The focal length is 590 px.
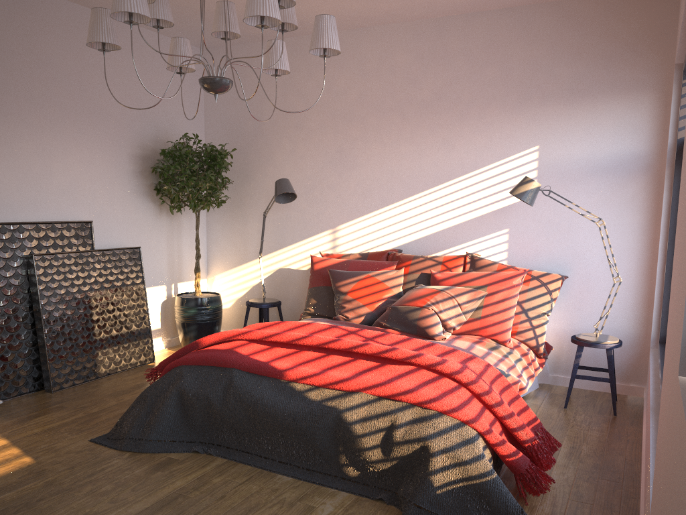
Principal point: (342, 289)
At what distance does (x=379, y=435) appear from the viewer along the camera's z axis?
2.87m

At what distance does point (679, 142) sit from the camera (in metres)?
3.93

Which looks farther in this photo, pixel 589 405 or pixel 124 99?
pixel 124 99

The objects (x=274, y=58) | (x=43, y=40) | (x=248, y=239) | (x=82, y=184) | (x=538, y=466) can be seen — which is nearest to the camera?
(x=538, y=466)

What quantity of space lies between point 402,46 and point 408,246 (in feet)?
5.49

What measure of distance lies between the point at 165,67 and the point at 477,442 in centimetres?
452

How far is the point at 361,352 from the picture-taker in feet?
10.6

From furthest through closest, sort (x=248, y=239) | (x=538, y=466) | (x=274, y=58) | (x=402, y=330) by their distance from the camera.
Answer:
(x=248, y=239) > (x=402, y=330) > (x=274, y=58) > (x=538, y=466)

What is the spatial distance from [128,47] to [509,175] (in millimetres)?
3389

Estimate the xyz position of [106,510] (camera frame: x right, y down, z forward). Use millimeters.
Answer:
(-1072, 1000, 2693)

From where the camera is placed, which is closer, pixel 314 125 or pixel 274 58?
pixel 274 58

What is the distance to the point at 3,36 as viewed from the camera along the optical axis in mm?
4117

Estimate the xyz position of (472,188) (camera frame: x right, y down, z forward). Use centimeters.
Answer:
(106, -83, 485)

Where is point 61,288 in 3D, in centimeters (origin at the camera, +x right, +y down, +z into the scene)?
(-211, -1, 446)

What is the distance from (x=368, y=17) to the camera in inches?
191

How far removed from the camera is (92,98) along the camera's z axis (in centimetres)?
480

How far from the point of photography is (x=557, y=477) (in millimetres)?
3086

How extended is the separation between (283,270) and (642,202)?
3155mm

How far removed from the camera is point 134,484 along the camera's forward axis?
2.95 m

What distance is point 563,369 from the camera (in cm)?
469

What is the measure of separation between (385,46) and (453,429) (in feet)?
11.7

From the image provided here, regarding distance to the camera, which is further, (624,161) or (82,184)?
(82,184)

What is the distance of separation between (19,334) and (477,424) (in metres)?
3.32
